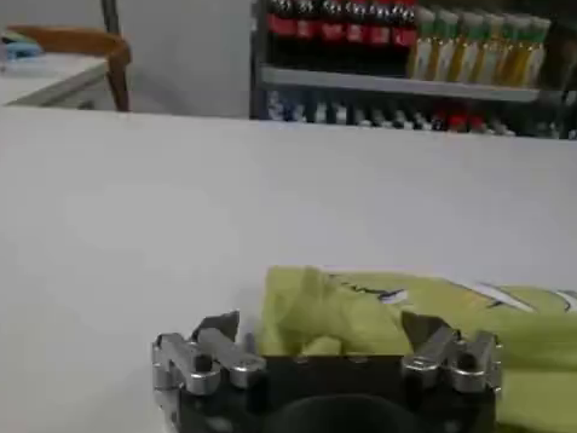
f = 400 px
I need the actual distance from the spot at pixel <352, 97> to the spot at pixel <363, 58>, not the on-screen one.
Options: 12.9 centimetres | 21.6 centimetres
21.6 centimetres
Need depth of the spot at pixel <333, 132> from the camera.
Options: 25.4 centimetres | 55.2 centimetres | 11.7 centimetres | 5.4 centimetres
55.2 centimetres
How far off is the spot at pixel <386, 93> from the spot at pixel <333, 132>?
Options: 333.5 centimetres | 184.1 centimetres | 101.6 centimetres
101.6 centimetres
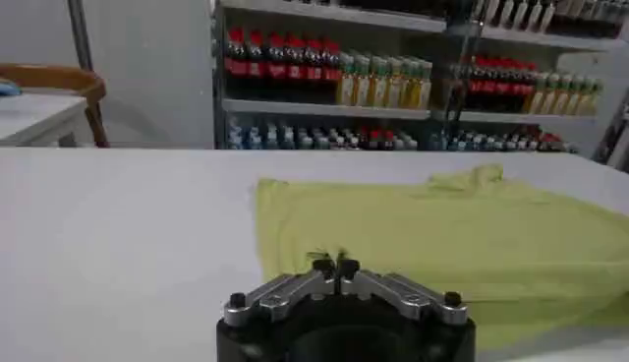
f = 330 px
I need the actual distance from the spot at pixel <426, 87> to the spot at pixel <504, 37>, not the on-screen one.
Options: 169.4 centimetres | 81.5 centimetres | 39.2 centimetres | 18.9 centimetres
39.2 centimetres
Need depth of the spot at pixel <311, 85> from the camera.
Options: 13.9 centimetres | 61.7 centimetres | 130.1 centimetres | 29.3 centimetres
130.1 centimetres
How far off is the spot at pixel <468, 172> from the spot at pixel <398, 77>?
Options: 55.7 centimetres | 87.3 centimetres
87.3 centimetres
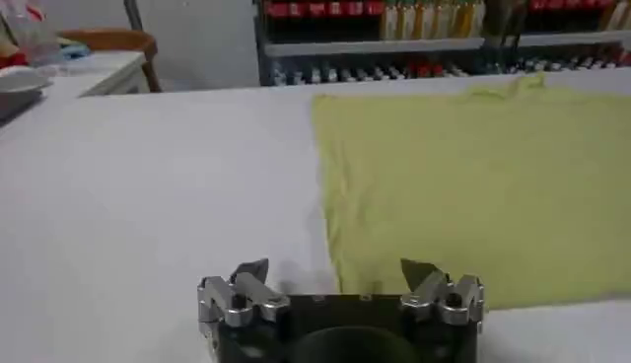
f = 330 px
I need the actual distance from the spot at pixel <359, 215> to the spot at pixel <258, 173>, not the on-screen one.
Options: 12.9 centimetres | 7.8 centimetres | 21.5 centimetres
12.9 centimetres
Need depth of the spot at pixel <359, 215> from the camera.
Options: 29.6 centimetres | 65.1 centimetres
29.6 centimetres
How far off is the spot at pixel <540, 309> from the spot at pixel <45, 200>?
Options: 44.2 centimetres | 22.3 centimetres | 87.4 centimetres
44.2 centimetres
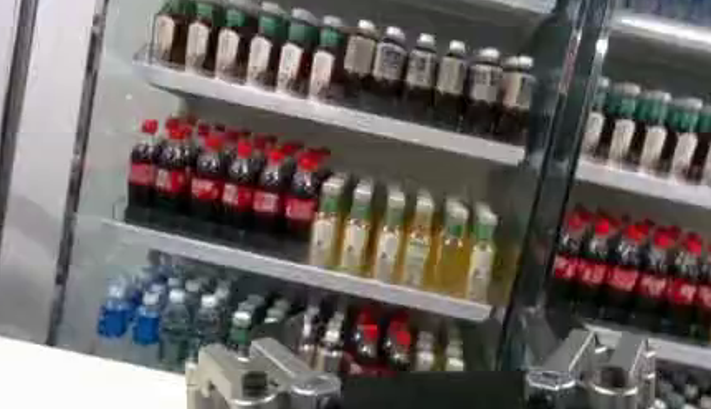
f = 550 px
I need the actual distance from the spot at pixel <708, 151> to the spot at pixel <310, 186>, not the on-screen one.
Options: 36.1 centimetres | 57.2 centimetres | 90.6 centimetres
90.6 centimetres
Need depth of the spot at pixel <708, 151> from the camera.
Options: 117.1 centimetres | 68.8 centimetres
117.1 centimetres
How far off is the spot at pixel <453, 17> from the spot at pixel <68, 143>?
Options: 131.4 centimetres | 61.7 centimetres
131.4 centimetres
